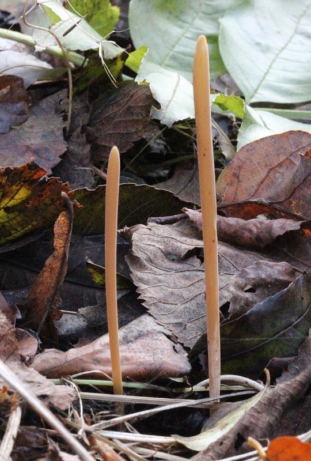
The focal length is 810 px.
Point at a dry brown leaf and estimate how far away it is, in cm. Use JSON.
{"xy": [180, 275], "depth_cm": 28.3}
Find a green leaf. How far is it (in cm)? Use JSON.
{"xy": [128, 206], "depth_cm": 30.3}
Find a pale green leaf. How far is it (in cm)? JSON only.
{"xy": [168, 93], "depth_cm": 32.2}
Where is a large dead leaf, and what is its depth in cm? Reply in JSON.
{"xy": [133, 355], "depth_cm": 25.4}
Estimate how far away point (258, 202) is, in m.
0.307
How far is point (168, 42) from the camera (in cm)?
39.0
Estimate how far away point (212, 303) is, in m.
0.231
